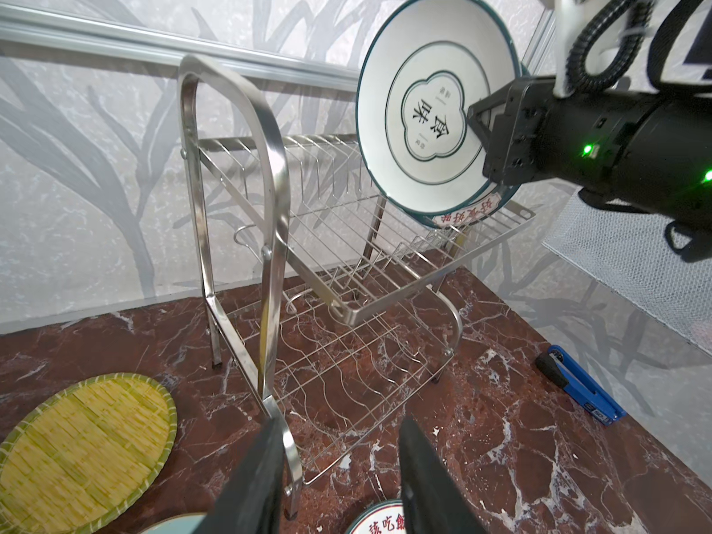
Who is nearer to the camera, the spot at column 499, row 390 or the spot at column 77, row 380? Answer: spot at column 77, row 380
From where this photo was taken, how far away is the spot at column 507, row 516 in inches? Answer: 16.5
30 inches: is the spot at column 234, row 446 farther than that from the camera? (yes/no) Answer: No
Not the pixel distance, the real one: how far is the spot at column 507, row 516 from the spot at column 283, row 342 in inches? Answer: 16.1
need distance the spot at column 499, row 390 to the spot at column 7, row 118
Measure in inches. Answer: 32.4
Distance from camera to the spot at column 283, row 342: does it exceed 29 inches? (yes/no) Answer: No
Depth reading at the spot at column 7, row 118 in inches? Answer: 13.5
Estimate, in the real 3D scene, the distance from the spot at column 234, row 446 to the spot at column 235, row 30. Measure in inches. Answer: 21.1
